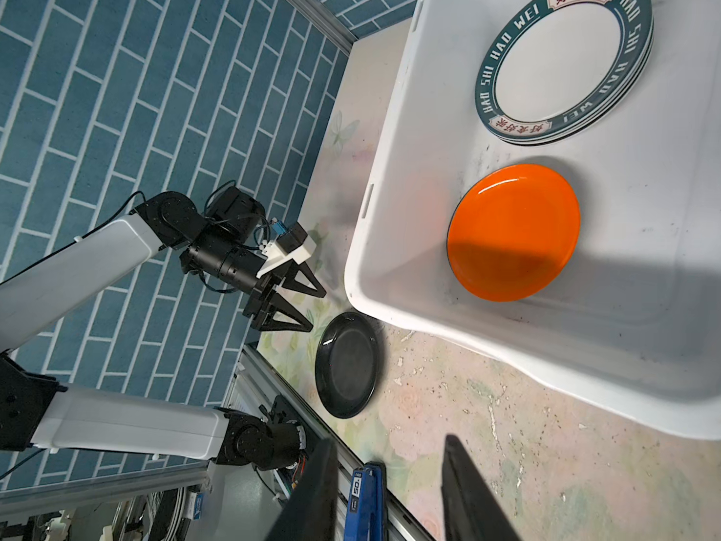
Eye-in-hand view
Input: The white plastic bin at (673, 327) stays where it is. Does the orange plate at (517, 215) need to move up or down in the image to get there?
Output: down
Input: Say whether the black plate at (348, 361) appears up or down from the orange plate at (517, 215) in the image.
Output: down
Input: To place the white plastic bin at (673, 327) at the black plate at (348, 361), which direction across the image would it travel, left or right?
Output: left
Input: Which way across the photo must the white plastic bin at (673, 327) be dragged so that it reaches the orange plate at (517, 215)? Answer right or left.
Output: left
Input: With the white plastic bin at (673, 327) as the destination, does the black plate at (348, 361) travel closer to the camera or farther from the camera?
Output: closer
